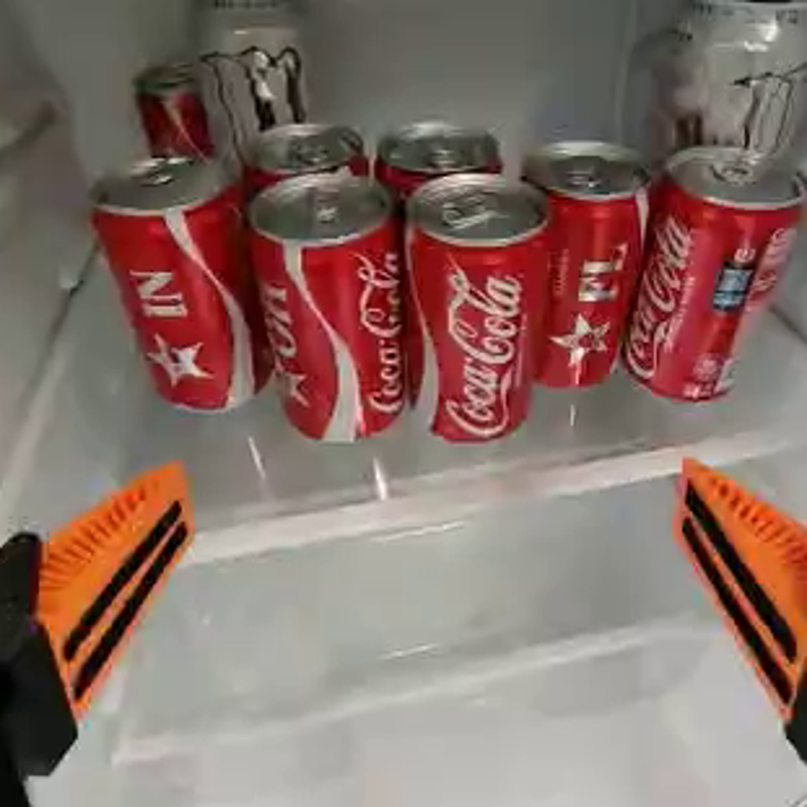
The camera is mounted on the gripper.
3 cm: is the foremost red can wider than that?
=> yes
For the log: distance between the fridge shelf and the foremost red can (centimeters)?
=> 8.1
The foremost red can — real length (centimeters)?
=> 11.2
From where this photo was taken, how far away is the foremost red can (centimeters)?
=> 22.5
